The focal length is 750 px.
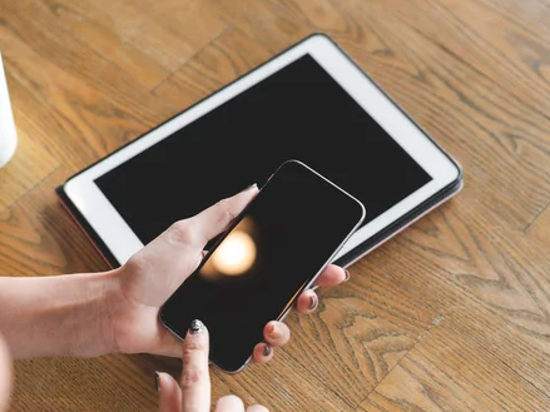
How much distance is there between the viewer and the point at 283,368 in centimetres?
71

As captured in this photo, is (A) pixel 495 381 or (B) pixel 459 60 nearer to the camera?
(A) pixel 495 381

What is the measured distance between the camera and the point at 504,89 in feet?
2.69

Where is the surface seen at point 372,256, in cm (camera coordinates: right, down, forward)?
(10, 5, 75)

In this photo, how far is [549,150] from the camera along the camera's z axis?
79 cm

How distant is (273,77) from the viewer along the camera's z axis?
2.60ft

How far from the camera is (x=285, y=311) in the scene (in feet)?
2.21

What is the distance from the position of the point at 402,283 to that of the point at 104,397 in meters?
0.30

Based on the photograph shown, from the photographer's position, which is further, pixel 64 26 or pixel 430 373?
pixel 64 26

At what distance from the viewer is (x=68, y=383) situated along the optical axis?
700 millimetres

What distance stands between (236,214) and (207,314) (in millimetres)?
96

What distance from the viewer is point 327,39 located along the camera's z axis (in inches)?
31.8

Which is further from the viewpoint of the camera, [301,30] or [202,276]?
[301,30]

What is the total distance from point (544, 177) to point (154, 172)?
401mm

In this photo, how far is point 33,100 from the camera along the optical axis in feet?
2.70

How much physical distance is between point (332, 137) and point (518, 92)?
0.22 meters

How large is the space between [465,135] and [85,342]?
44 cm

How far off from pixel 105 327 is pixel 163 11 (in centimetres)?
38

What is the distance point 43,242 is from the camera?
759 millimetres

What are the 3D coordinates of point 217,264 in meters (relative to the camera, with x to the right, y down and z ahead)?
(-0.05, 0.05, 0.69)

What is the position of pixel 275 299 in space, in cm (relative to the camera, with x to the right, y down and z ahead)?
(0, 8, 68)
